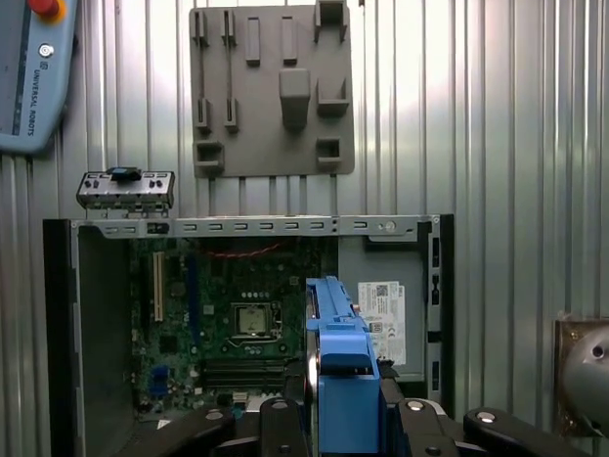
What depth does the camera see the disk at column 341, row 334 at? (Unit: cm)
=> about 14.6 centimeters
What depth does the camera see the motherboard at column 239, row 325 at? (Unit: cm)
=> about 49.1 centimeters
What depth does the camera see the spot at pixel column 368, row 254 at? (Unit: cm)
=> about 35.3 centimeters
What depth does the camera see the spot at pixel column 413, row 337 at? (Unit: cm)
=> about 35.4 centimeters
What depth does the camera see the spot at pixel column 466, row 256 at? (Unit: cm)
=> about 51.4 centimeters
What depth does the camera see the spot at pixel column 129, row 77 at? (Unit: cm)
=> about 50.4 centimeters
